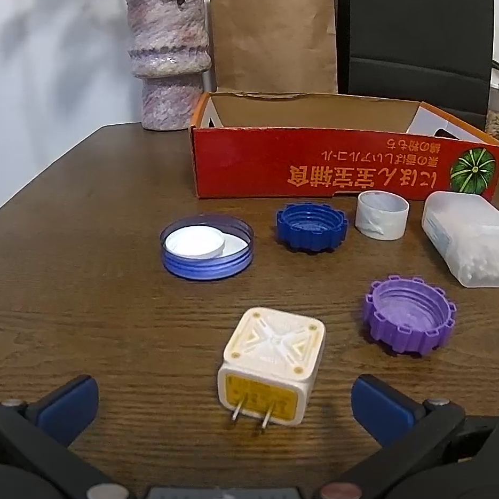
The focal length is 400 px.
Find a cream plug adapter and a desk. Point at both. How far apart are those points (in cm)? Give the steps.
Cream plug adapter: pixel (271, 364), depth ≈ 16.6 cm
Desk: pixel (25, 298), depth ≈ 26.6 cm
Difference across the image ≈ 16.7 cm
Depth difference = 26.6 − 16.6 = 10.0 cm
Total distance = √(difference across the image² + depth difference²) = √(16.7² + 10.0²) = 19.5 cm
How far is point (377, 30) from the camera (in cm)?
50.2
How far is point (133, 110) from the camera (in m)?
0.73
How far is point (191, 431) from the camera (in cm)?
17.6
